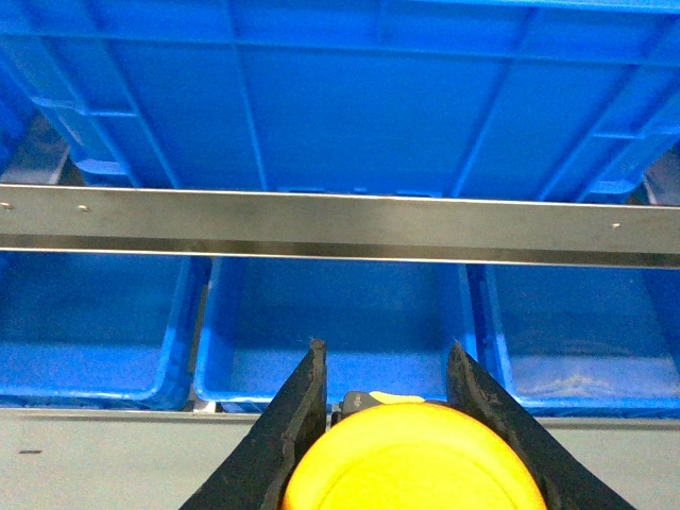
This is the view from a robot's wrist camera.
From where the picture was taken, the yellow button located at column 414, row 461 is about 6.3 cm away.
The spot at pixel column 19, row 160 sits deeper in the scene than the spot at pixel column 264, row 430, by 24.8 cm.
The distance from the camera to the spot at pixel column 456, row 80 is 21.6 cm.
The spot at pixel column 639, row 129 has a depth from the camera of 25.0 cm.
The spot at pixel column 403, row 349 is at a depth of 78.0 cm.
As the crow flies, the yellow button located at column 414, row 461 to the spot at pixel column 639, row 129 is 26.9 cm.
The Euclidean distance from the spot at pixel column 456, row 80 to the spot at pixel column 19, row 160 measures 31.8 cm.
